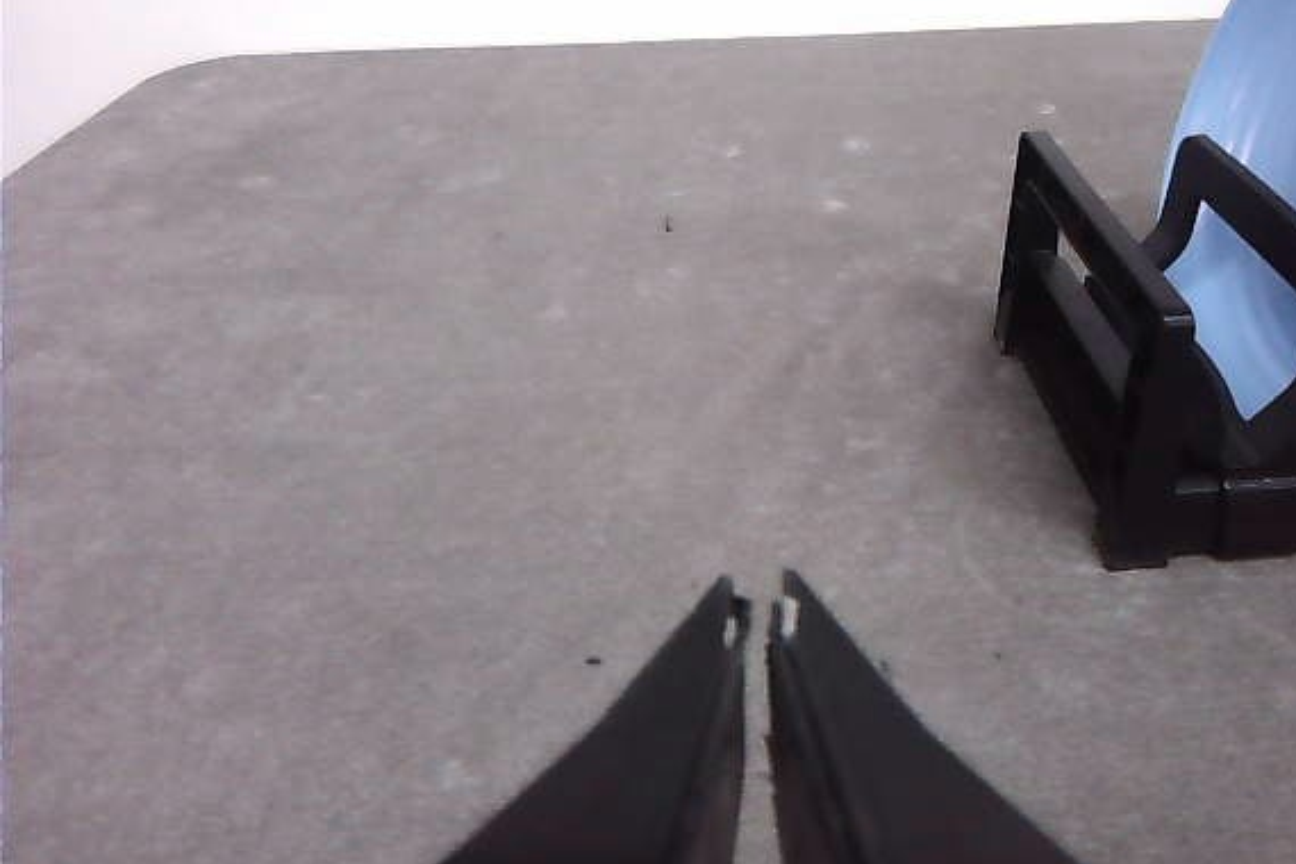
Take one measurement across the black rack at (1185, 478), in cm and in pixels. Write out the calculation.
True size ≈ 13.1 cm
Edges: (1203, 136), (1238, 558)
Size in the image = √((1238 - 1203)² + (558 - 136)²) = 423 px
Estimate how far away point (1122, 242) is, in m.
0.271
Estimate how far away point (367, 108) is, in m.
0.606
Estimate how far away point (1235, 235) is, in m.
0.327
